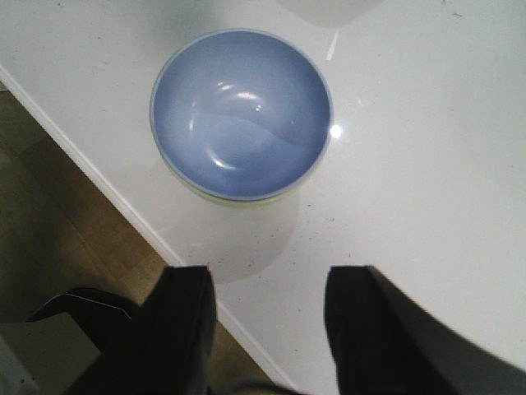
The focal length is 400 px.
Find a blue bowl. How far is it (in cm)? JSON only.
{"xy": [240, 106], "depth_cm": 35.7}
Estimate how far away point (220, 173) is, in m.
0.339
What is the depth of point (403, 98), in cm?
40.0
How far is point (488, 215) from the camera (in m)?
0.356
